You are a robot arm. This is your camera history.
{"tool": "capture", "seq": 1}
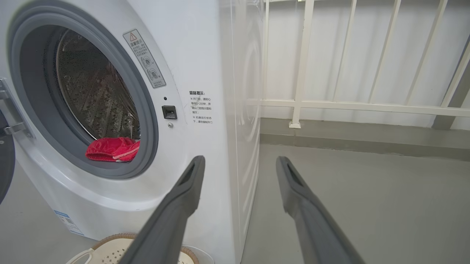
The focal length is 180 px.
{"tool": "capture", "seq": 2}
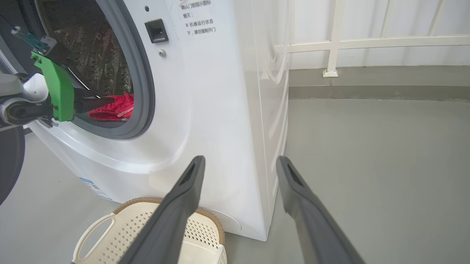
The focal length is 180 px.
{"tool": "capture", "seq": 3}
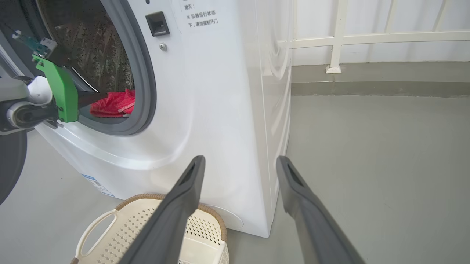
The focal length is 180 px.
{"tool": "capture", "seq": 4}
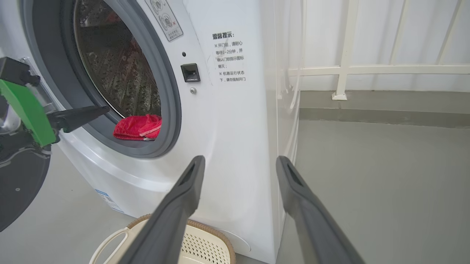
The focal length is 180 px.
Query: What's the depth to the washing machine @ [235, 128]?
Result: Approx. 216 mm.
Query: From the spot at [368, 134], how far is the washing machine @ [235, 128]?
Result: Approx. 817 mm.
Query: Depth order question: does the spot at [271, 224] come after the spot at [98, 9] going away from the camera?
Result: No.
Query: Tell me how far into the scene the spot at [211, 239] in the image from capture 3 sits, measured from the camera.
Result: Approx. 392 mm.
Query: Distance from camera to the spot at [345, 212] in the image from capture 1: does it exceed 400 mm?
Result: Yes.
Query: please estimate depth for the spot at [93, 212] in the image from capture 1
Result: Approx. 449 mm.
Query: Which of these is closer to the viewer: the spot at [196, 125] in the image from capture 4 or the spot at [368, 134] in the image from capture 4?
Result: The spot at [196, 125] in the image from capture 4.
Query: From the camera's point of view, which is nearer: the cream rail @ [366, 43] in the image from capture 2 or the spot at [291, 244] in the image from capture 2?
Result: The spot at [291, 244] in the image from capture 2.
